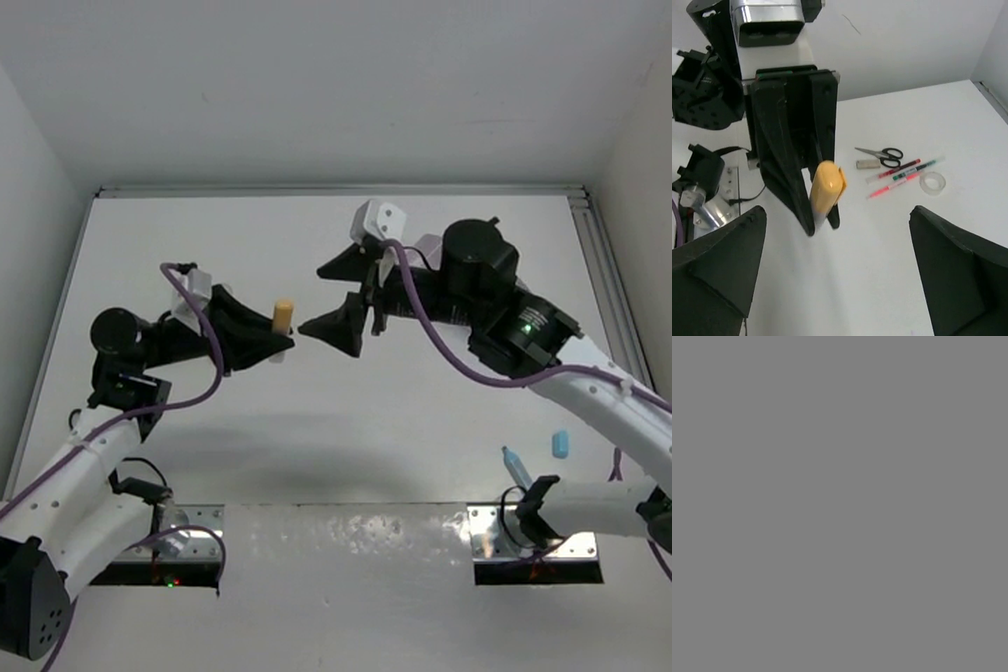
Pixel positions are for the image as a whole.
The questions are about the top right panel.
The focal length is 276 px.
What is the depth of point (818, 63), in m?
0.768
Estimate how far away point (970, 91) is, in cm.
79.6
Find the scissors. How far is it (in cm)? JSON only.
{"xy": [880, 155], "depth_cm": 65.7}
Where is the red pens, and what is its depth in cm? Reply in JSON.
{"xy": [886, 189], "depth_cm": 60.2}
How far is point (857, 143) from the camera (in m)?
0.680
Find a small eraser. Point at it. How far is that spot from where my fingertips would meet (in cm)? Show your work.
Where the fingertips would meet: at (838, 213), depth ≈ 14.9 cm
Small eraser: at (866, 164), depth ≈ 63.3 cm
Forward = object depth − fingertip depth = 63.3 − 14.9 = 48.4 cm
Right of the fingertips ≈ 5.7 cm
Down from the fingertips ≈ -3.5 cm
Straight-line distance = √(forward² + right² + down²) = √(48.4² + 5.7² + (-3.5)²) = 48.9 cm
